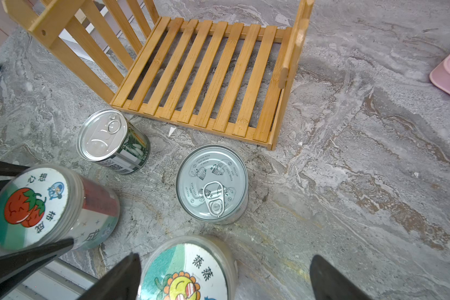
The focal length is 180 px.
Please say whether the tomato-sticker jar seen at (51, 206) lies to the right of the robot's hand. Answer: No.
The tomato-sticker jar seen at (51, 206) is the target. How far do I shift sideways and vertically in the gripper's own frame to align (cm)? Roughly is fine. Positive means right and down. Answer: [-17, 3]
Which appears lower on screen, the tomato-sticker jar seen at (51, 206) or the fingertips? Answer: The fingertips.
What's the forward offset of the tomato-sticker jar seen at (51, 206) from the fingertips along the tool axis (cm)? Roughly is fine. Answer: 8
